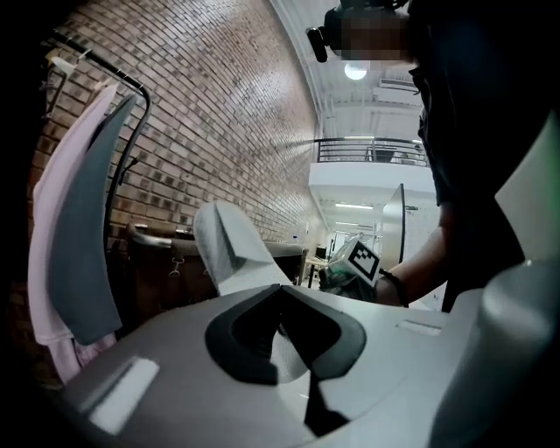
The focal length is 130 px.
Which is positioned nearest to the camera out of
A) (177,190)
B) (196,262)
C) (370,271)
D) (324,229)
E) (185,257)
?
(370,271)

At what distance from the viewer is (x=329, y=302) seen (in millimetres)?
75

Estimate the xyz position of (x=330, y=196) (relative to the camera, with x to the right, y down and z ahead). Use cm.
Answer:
(145.0, -77.1, 363.7)

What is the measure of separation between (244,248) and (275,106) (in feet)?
6.44

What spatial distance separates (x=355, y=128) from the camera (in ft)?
12.39

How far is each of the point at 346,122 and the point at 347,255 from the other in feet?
18.14

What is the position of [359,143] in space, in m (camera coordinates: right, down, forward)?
(2.157, -2.188, 2.967)

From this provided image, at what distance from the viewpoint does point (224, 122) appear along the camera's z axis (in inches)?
31.69

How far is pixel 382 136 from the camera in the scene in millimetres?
3628

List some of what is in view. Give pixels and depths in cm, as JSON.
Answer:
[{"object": "slipper", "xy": [229, 245], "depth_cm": 19.0}]

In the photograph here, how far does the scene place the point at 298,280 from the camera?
1135 millimetres

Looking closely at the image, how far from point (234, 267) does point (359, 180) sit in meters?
3.18

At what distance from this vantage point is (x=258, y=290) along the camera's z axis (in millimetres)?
98

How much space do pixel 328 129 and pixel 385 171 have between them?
294.0cm

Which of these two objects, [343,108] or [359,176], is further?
[343,108]

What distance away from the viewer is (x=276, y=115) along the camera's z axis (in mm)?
1454

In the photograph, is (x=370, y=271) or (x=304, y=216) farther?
(x=304, y=216)

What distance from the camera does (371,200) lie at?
10.690 feet
